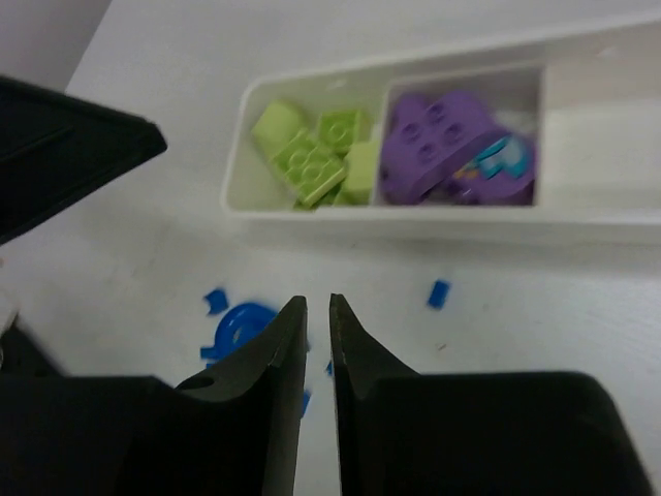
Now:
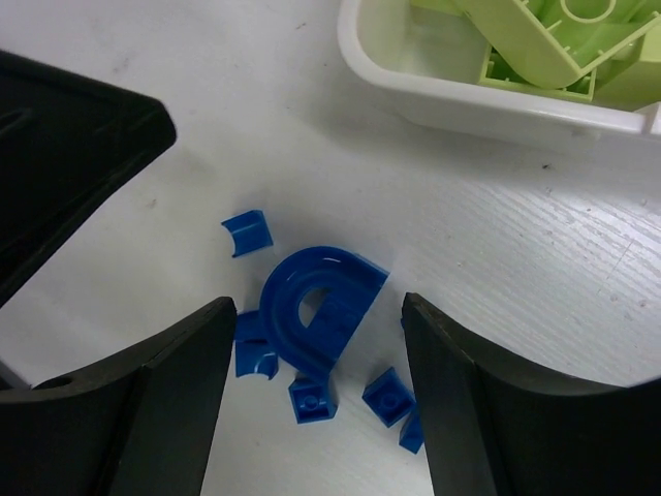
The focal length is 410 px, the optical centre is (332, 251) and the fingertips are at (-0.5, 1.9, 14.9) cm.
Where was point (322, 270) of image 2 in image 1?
[246, 315]
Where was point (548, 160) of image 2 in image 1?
[353, 241]
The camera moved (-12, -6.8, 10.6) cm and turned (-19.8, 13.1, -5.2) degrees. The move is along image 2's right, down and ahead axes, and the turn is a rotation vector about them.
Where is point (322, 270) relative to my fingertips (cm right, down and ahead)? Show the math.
Same point in image 1: (246, 315)
Lens distortion: small
Without the rotation = (246, 315) rotated by (19.8, -13.1, 5.2) degrees = (140, 157)
Disparity in x = 140 - 322 = -182 px
Pixels from centre = 140 - 332 = -192 px
Depth = (focal length * move right - pixels from centre * move ahead) / disparity = (410 * (-12) - (-192) * 10.6) / (-182) = (-4920 - (-2035.2)) / (-182) = -2884.8 / (-182) = 15.9 cm
Right of the camera = (x - centre x) * depth / focal length = (322 - 332) * 15.9 / 410 = -0.4 cm
Down from the camera = (y - centre y) * depth / focal length = (270 - 251) * 15.9 / 410 = 0.7 cm
From the fingertips = (right, down, depth) - fingertips = (-0.4, 0.7, 15.9) - (-0.5, 1.9, 14.9) = (0.1, -1.2, 1.0) cm
Between the fingers? maybe
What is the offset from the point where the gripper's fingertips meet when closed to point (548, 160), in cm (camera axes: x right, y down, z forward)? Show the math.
Same point in image 1: (353, 241)
Lens distortion: small
Without the rotation = (353, 241) rotated by (19.8, -13.1, 5.2) degrees = (264, 88)
Disparity in x = 264 - 548 = -284 px
Pixels from centre = 264 - 332 = -68 px
Depth = (focal length * move right - pixels from centre * move ahead) / disparity = (410 * (-12) - (-68) * 10.6) / (-284) = (-4920 - (-720.8)) / (-284) = -4199.2 / (-284) = 14.8 cm
Right of the camera = (x - centre x) * depth / focal length = (548 - 332) * 14.8 / 410 = 7.8 cm
Down from the camera = (y - centre y) * depth / focal length = (160 - 251) * 14.8 / 410 = -3.3 cm
From the fingertips = (right, down, depth) - fingertips = (7.8, -3.3, 14.8) - (-0.5, 1.9, 14.9) = (8.3, -5.2, -0.1) cm
Between the fingers? no
